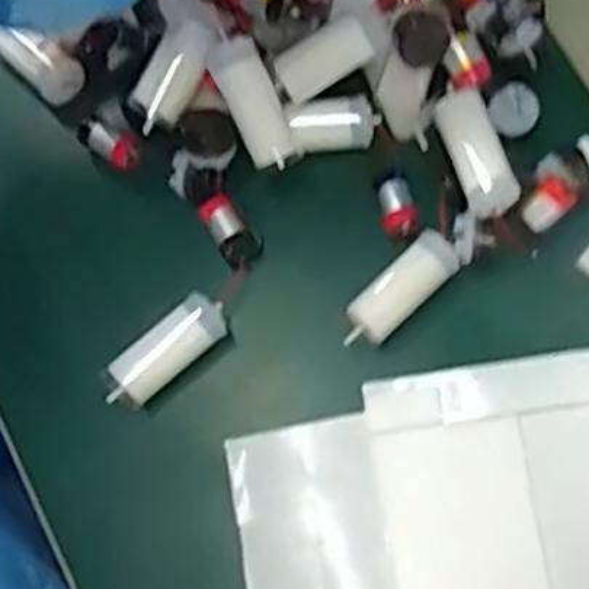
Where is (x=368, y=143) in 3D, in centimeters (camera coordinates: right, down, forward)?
(3.3, -6.6, 39.9)

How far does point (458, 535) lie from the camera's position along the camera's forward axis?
1.114 ft

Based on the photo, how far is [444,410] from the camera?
0.35 meters

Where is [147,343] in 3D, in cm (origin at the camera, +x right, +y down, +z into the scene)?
(-5.8, 2.1, 36.8)

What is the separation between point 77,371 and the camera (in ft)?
1.21

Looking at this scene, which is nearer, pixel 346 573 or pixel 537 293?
pixel 346 573

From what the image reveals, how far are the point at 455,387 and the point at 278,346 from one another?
3.14 inches

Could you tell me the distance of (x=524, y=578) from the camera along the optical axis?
33.0cm

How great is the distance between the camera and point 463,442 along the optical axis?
35.1 cm

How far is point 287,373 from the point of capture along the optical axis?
0.38m

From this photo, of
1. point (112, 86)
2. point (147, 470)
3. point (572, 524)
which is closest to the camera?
point (572, 524)

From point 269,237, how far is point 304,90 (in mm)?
63

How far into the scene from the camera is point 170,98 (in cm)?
38.4

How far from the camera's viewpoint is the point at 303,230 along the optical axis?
40.0 centimetres

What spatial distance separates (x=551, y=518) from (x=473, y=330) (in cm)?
8.9

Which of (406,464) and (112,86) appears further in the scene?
(112,86)

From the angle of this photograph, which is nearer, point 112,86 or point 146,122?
point 146,122

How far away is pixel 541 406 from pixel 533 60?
0.501ft

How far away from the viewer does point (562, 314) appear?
37.6 centimetres

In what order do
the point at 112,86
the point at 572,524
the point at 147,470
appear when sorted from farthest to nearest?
1. the point at 112,86
2. the point at 147,470
3. the point at 572,524

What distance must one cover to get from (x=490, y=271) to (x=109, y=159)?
0.574 feet

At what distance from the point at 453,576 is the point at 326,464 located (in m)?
0.07

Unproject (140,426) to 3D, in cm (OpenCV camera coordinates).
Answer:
(-6.3, 5.5, 37.1)
